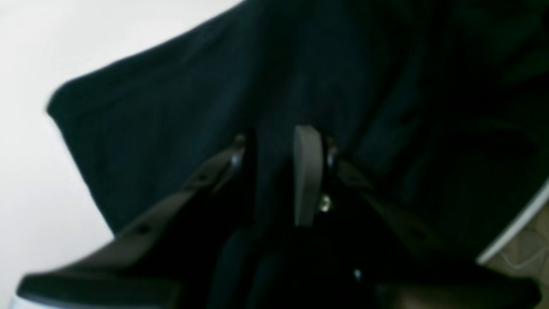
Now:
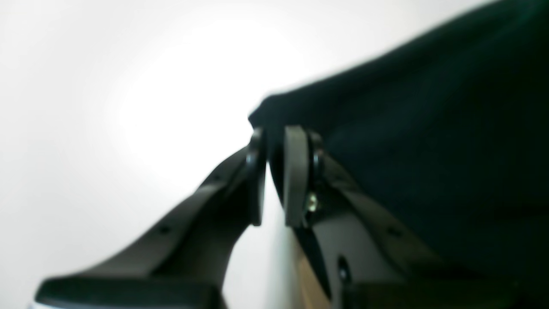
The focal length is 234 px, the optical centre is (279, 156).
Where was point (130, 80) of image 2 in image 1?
out of view
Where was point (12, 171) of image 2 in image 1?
out of view
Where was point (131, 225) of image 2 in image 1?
out of view
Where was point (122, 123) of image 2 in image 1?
out of view
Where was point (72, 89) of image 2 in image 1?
out of view
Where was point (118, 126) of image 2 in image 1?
out of view
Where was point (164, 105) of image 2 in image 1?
out of view
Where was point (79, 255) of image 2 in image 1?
out of view
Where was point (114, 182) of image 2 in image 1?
out of view
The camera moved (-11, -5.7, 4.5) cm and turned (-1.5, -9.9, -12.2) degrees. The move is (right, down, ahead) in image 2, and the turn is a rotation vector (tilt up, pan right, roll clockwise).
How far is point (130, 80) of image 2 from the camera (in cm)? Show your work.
In image 1: out of view, so can't triangulate
Depth by eye ≈ 17.3 cm
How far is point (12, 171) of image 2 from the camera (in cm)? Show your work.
In image 1: out of view, so can't triangulate
Depth by eye ≈ 18.0 cm
